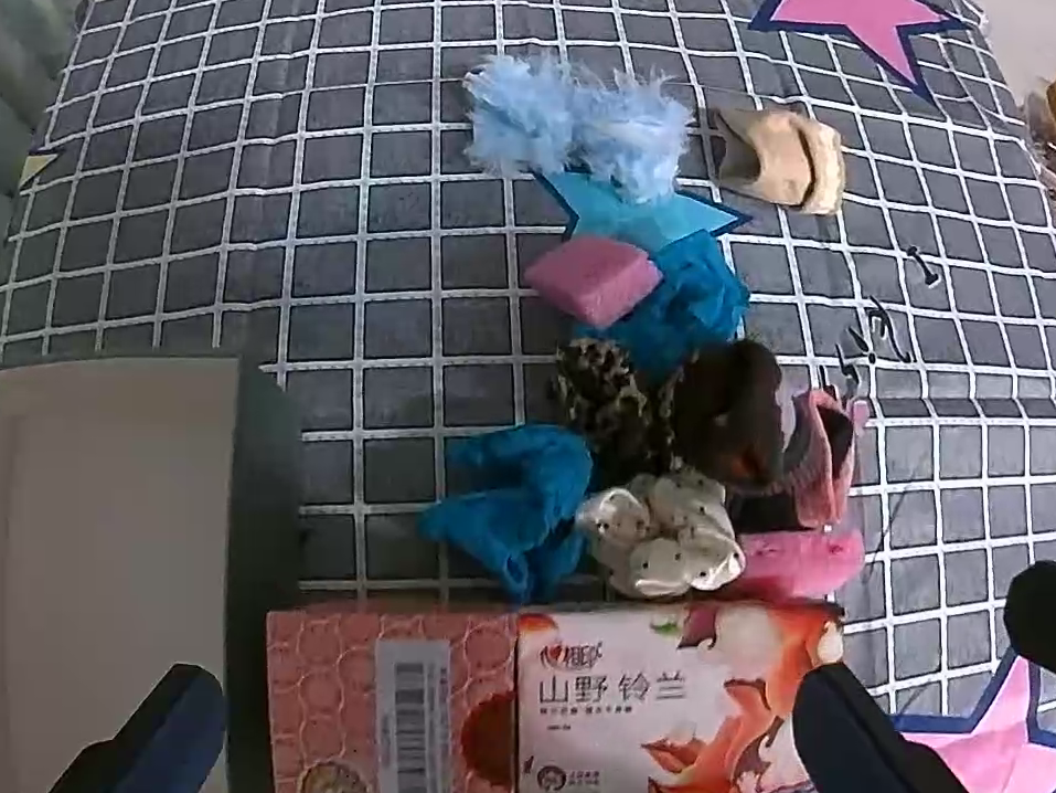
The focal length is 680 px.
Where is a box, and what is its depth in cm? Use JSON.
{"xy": [391, 702], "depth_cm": 19.0}
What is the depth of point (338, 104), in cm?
37.5
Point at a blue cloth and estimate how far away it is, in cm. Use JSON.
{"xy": [532, 474], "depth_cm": 29.7}
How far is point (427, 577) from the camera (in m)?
0.34
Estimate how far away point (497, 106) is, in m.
0.35
